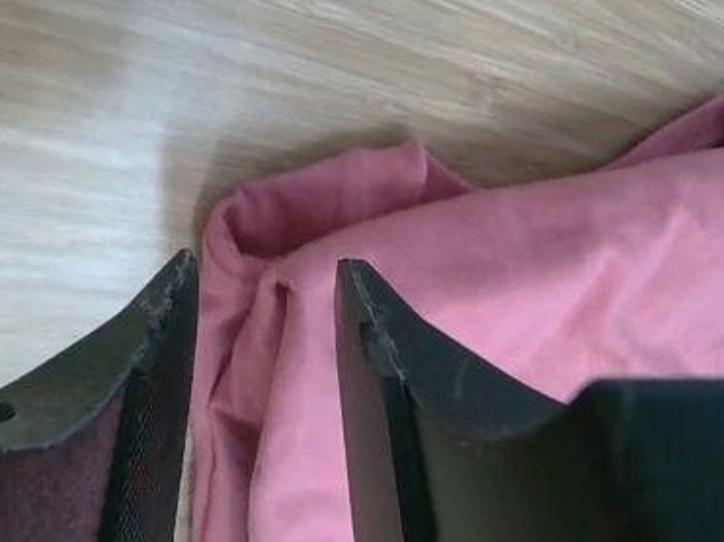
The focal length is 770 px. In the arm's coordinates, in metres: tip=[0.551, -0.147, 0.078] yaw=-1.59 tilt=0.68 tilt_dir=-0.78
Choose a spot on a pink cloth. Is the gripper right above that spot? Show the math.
Pink cloth: at (683, 260)
Going straight down, the gripper lands at: (156, 162)
Gap right in the image ≈ 0.162 m
Gap up in the image ≈ -0.049 m
Image right, in the arm's axes = (cos(yaw), sin(yaw)) = (cos(-1.59), sin(-1.59)) = (-0.019, -1.000)
Image up, in the arm's axes = (-sin(yaw), cos(yaw)) = (1.000, -0.019)
Move = gap right × image right + gap up × image up = 0.162 × (-0.019, -1.000) + (-0.049) × (1.000, -0.019) = (-0.052, -0.161) m
New position = tip + move = (0.551, -0.147) + (-0.052, -0.161) = (0.499, -0.308) m
Length of the move = √((-0.052)² + (-0.161)²) = 0.169 m
Lined up (within 0.02 m)? 0.169 ≥ 0.02, so no
